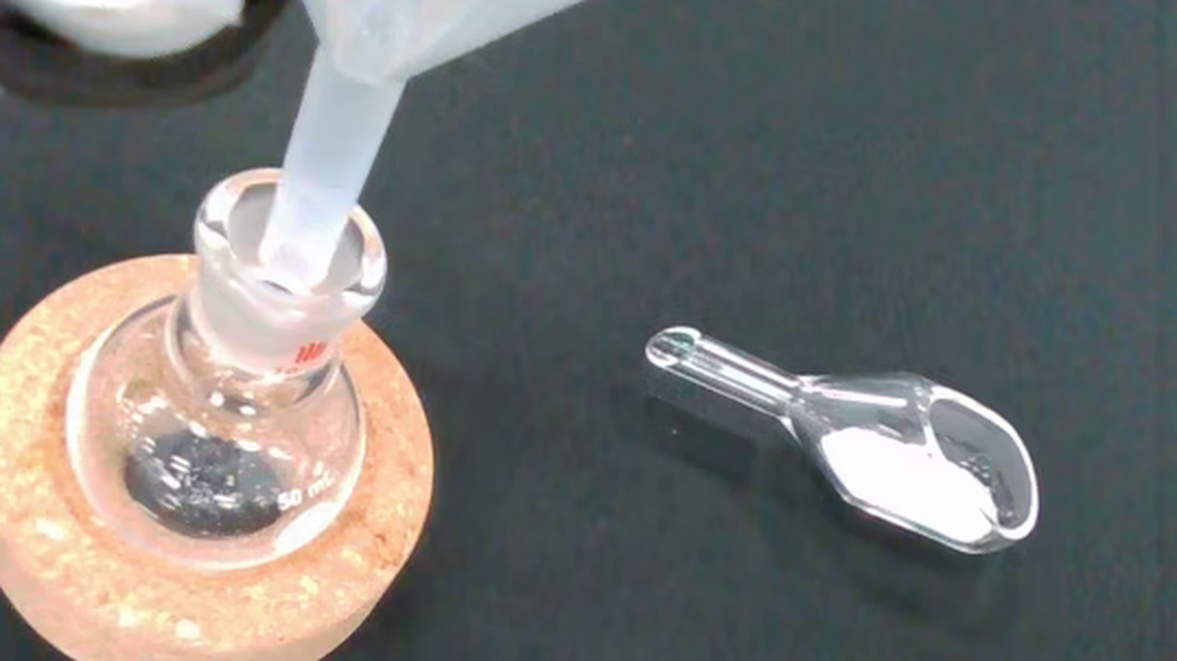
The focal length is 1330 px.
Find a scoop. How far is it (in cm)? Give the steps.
Location: (915, 454)
Edges: (648, 344), (1038, 505)
Size in pixels = √((1038 - 648)² + (505 - 344)²) = 422 px
Real size ≈ 10.8 cm
Depth = focal length × real size / size in pixels = 1330 × 10.8 / 422 = 34.0 cm
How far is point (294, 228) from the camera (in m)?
0.181
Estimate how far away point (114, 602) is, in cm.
22.4
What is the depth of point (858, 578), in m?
0.326
